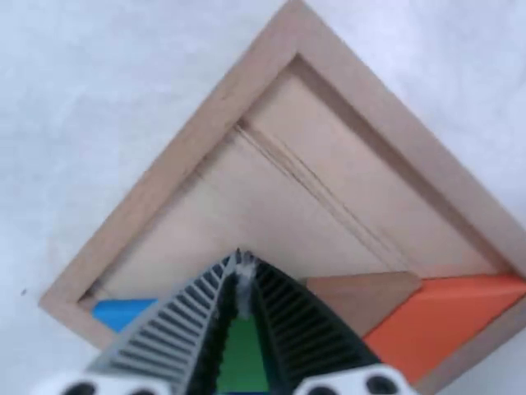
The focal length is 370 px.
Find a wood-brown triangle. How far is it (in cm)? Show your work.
Pixel: (361, 295)
Edges: (361, 274), (365, 334)
Span in pixels = sqrt((365 - 361)**2 + (334 - 274)**2) = 60 px
Physical span ~ 2.1 cm
Distance from the camera = focal length * physical span / span in pixels = 370 * 2.1 / 60 = 12.9 cm
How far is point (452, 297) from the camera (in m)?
0.121
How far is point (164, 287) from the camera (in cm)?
12.9
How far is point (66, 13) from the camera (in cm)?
10.2
